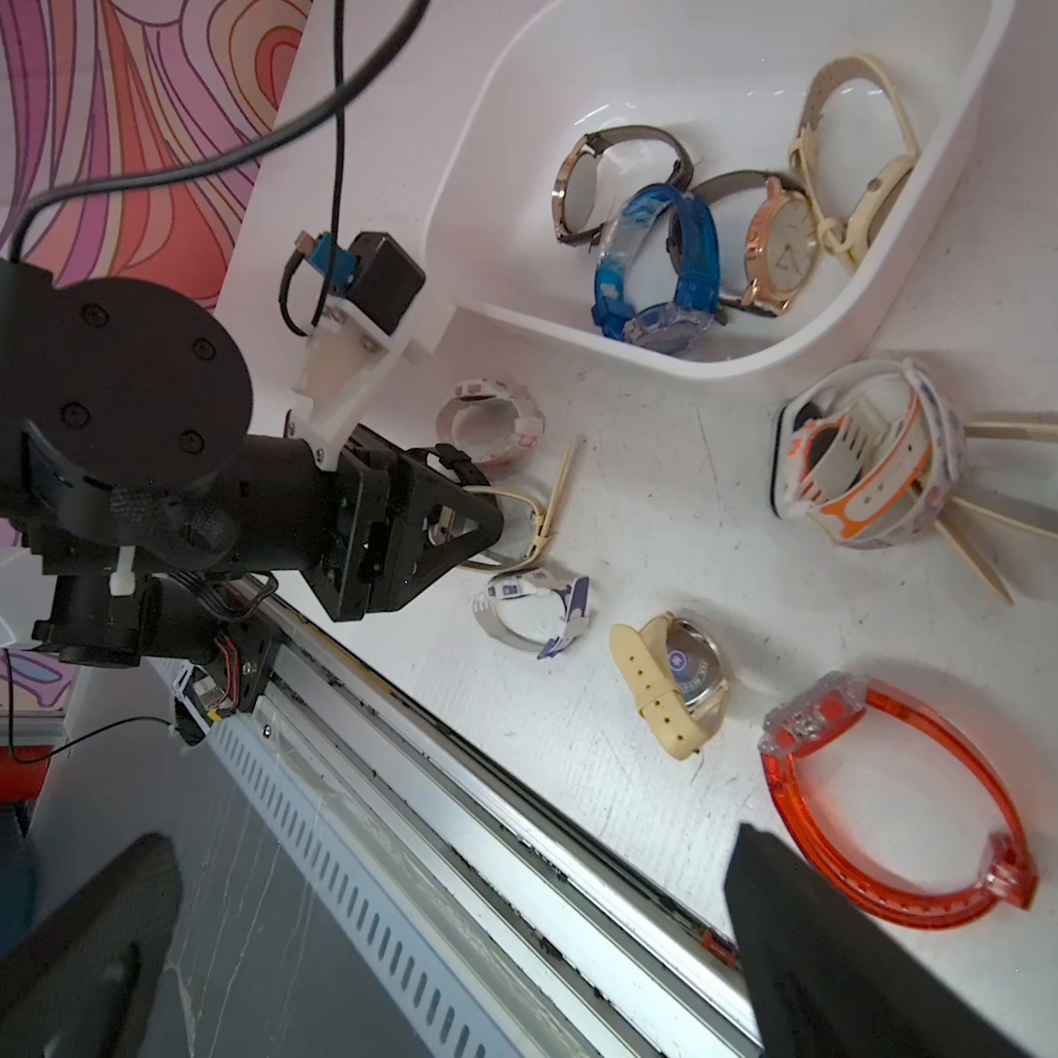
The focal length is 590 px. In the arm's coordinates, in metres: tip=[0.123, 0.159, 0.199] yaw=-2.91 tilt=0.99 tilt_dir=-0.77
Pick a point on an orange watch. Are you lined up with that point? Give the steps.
Orange watch: at (826, 711)
Where the gripper would land, going straight down: (764, 798)
Offset right in the image ≈ 0.027 m
Offset up in the image ≈ 0.028 m
Image right, in the arm's axes = (cos(yaw), sin(yaw)) = (cos(-2.91), sin(-2.91)) = (-0.973, -0.230)
Image up, in the arm's axes = (-sin(yaw), cos(yaw)) = (0.230, -0.973)
Move = offset right × image right + offset up × image up = 0.027 × (-0.973, -0.230) + 0.028 × (0.230, -0.973) = (-0.020, -0.033) m
New position = tip + move = (0.123, 0.159) + (-0.020, -0.033) = (0.103, 0.126) m
Length of the move = √((-0.020)² + (-0.033)²) = 0.039 m
Lined up (within 0.02 m)? 0.039 ≥ 0.02, so no
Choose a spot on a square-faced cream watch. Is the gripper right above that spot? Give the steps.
Square-faced cream watch: at (844, 236)
Where the gripper would land, going straight down: (764, 798)
Offset right in the image ≈ 0.060 m
Offset up in the image ≈ 0.206 m
Image right, in the arm's axes = (cos(yaw), sin(yaw)) = (cos(-2.91), sin(-2.91)) = (-0.973, -0.230)
Image up, in the arm's axes = (-sin(yaw), cos(yaw)) = (0.230, -0.973)
Move = offset right × image right + offset up × image up = 0.060 × (-0.973, -0.230) + 0.206 × (0.230, -0.973) = (-0.011, -0.214) m
New position = tip + move = (0.123, 0.159) + (-0.011, -0.214) = (0.112, -0.055) m
Length of the move = √((-0.011)² + (-0.214)²) = 0.214 m
Lined up (within 0.02 m)? 0.214 ≥ 0.02, so no
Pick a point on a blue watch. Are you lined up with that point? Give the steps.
Blue watch: at (661, 328)
Where the gripper would land, going straight down: (764, 798)
Offset right in the image ≈ -0.016 m
Offset up in the image ≈ 0.191 m
Image right, in the arm's axes = (cos(yaw), sin(yaw)) = (cos(-2.91), sin(-2.91)) = (-0.973, -0.230)
Image up, in the arm's axes = (-sin(yaw), cos(yaw)) = (0.230, -0.973)
Move = offset right × image right + offset up × image up = -0.016 × (-0.973, -0.230) + 0.191 × (0.230, -0.973) = (0.059, -0.182) m
New position = tip + move = (0.123, 0.159) + (0.059, -0.182) = (0.182, -0.023) m
Length of the move = √(0.059² + (-0.182)²) = 0.191 m
Lined up (within 0.02 m)? 0.191 ≥ 0.02, so no
